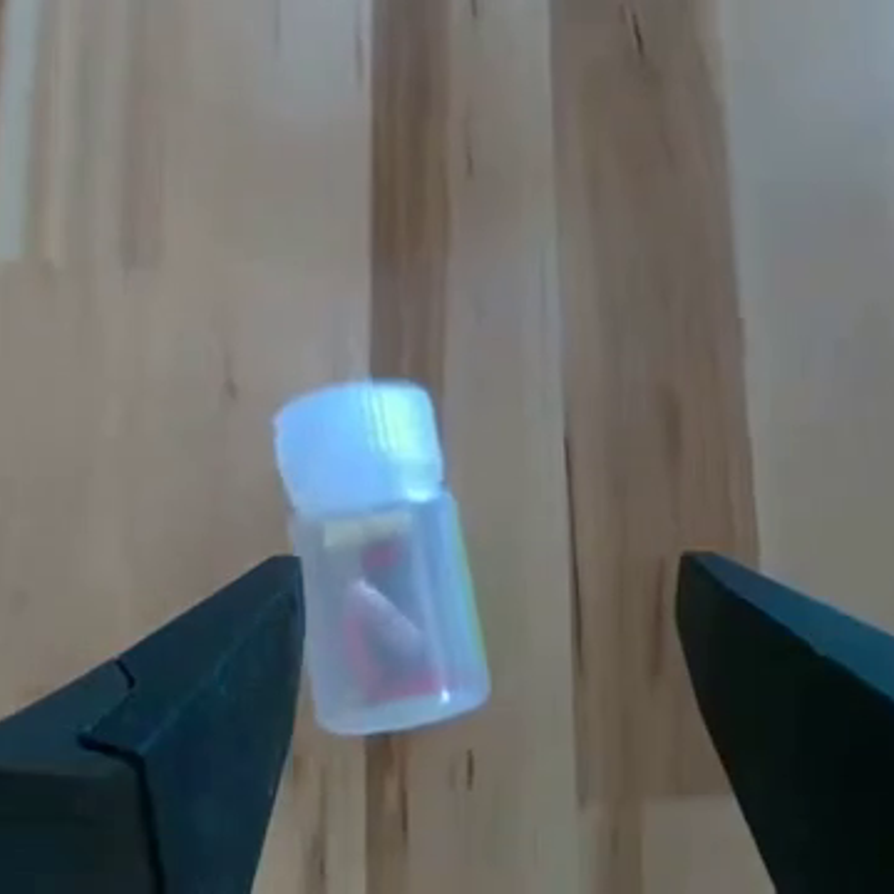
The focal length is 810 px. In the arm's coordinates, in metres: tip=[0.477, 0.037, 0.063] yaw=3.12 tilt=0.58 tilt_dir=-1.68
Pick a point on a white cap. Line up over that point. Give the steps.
White cap: pixel (358, 458)
Spot straight below the gripper: (471, 597)
Gap right in the image ≈ -0.022 m
Gap up in the image ≈ 0.026 m
Image right, in the arm's axes = (cos(yaw), sin(yaw)) = (cos(3.12), sin(3.12)) = (-1.000, 0.022)
Image up, in the arm's axes = (-sin(yaw), cos(yaw)) = (-0.022, -1.000)
Move = gap right × image right + gap up × image up = -0.022 × (-1.000, 0.022) + 0.026 × (-0.022, -1.000) = (0.021, -0.026) m
Goal = tip + move = (0.477, 0.037) + (0.021, -0.026) = (0.498, 0.011) m
Distance to move = √(0.021² + (-0.026)²) = 0.033 m
Already lined up (within 0.02 m)? 0.033 ≥ 0.02, so no
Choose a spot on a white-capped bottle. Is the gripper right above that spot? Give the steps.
White-capped bottle: pixel (398, 671)
Spot straight below the gripper: (471, 597)
Gap right in the image ≈ -0.014 m
Gap up in the image ≈ -0.013 m
Image right, in the arm's axes = (cos(yaw), sin(yaw)) = (cos(3.12), sin(3.12)) = (-1.000, 0.022)
Image up, in the arm's axes = (-sin(yaw), cos(yaw)) = (-0.022, -1.000)
Move = gap right × image right + gap up × image up = -0.014 × (-1.000, 0.022) + (-0.013) × (-0.022, -1.000) = (0.014, 0.013) m
Goal = tip + move = (0.477, 0.037) + (0.014, 0.013) = (0.491, 0.050) m
Distance to move = √(0.014² + 0.013²) = 0.019 m
Lined up (within 0.02 m)? 0.019 < 0.02, so yes
